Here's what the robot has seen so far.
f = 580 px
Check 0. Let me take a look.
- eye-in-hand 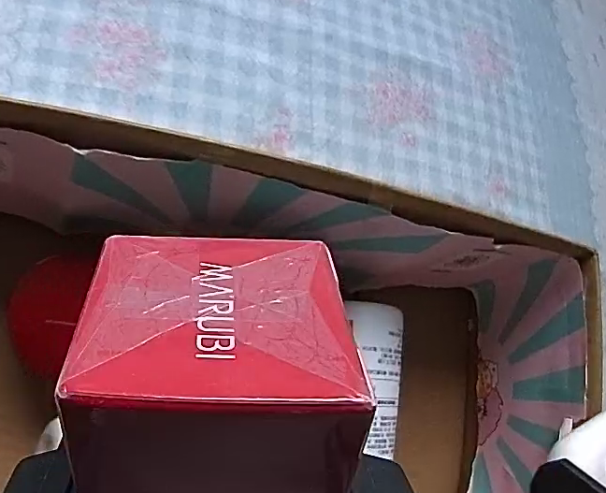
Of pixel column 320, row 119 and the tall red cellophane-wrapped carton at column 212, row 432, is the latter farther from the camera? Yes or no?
No.

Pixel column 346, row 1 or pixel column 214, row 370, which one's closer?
pixel column 214, row 370

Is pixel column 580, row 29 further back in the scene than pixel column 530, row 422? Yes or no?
Yes.

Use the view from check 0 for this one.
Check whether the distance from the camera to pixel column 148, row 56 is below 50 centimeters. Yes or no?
Yes.

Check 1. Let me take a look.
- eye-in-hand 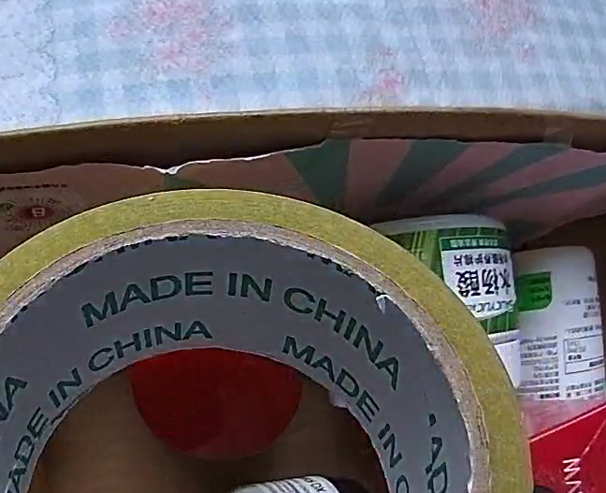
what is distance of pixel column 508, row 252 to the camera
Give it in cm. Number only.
19.0

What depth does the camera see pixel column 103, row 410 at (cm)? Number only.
19.9

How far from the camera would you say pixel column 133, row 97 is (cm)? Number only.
25.3

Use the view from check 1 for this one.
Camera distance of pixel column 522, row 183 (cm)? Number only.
19.1

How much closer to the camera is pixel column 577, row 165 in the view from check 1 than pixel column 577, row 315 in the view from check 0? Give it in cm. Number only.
9.5

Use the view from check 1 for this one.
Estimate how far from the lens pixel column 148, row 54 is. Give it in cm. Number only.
26.0

